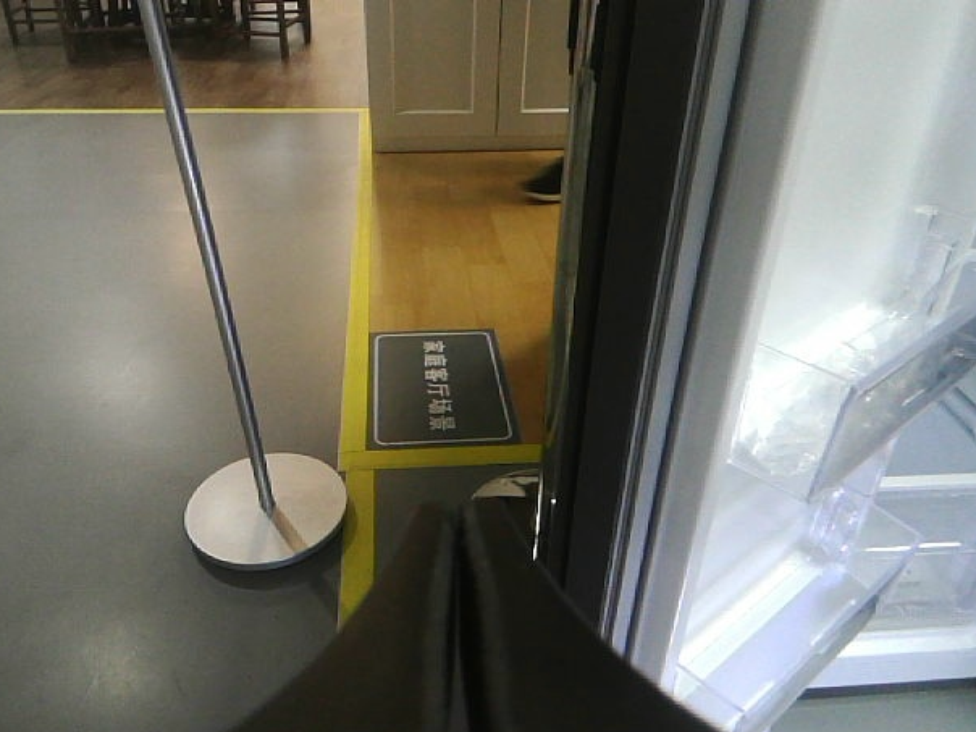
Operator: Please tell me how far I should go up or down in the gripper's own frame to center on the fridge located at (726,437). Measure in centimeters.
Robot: Move the gripper 14.3 cm down.
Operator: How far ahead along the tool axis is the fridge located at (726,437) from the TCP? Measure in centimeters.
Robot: Around 30.7 cm forward.
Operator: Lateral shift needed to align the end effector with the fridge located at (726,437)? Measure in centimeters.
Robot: I'd say 16.2 cm to the right.
